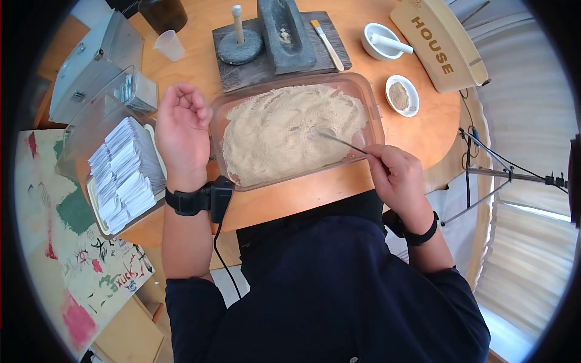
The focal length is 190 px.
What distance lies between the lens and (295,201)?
329 millimetres

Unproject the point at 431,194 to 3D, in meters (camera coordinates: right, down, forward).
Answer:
(1.036, 0.098, 1.194)

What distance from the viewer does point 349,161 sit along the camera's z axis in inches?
13.35

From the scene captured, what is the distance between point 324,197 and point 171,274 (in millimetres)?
314

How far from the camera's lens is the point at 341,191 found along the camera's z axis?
344 millimetres

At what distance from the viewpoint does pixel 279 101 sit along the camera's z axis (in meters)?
0.300

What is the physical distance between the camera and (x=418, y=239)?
0.261 meters

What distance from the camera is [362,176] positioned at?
1.162 feet

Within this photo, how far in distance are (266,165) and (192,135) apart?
13.1 centimetres

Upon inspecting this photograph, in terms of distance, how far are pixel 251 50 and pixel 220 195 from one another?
22.2 centimetres

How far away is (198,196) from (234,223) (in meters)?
0.101

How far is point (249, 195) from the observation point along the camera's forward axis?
30.8 cm

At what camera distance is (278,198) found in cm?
31.9

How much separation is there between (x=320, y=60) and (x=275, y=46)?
9.4cm

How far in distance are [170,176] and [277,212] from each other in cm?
19.1

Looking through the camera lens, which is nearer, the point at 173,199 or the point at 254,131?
the point at 173,199

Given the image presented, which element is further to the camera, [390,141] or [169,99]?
[390,141]

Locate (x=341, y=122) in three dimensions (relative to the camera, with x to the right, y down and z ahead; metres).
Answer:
(0.074, -0.106, 0.317)

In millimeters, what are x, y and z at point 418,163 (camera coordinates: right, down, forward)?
(171, -26, 230)

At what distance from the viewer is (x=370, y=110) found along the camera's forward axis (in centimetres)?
31.9

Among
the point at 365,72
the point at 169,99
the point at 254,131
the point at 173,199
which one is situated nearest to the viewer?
the point at 169,99

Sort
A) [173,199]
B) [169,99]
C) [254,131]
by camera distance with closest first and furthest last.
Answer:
[169,99]
[173,199]
[254,131]

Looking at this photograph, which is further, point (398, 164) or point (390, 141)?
point (390, 141)
